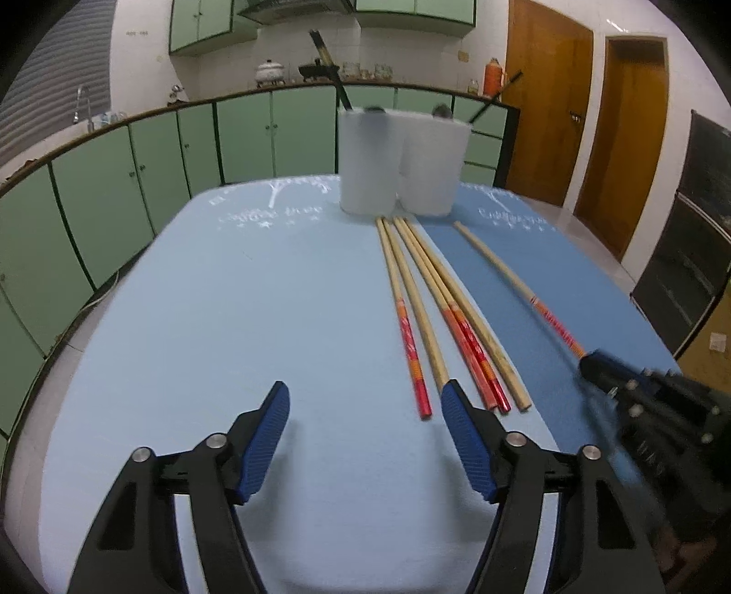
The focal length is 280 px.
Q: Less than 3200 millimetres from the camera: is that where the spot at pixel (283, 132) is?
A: Yes
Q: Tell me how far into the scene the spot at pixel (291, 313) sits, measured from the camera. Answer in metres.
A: 0.190
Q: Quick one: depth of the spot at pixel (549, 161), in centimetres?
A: 190.1
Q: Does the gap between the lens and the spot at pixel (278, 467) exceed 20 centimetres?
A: No
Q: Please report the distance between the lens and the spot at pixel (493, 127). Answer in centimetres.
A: 140.6
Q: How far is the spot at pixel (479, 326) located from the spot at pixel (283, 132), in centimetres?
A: 199.0
